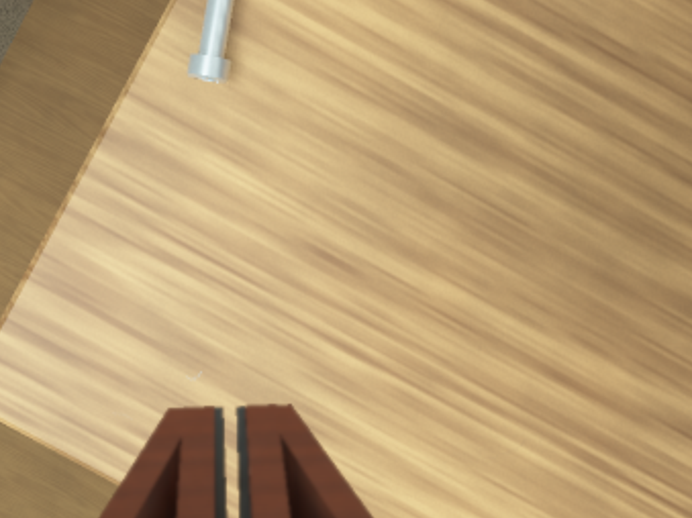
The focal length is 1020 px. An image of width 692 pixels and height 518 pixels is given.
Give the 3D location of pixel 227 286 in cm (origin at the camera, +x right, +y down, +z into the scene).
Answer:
(-3.6, 0.8, 31.0)

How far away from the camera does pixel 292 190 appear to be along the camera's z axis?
30.9cm

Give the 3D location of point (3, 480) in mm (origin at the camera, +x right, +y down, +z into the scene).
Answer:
(-383, 248, 1110)

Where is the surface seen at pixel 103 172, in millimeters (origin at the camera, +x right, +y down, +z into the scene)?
(-73, -26, 303)

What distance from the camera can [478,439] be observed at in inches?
12.67

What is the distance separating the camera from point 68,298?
1.003 feet

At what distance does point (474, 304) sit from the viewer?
0.317m

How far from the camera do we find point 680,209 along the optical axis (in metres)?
0.320

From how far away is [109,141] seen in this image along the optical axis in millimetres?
302

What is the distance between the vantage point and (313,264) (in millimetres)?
312

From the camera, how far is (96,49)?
1073mm

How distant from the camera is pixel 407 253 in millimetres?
314

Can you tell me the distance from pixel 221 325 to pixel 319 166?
0.057m
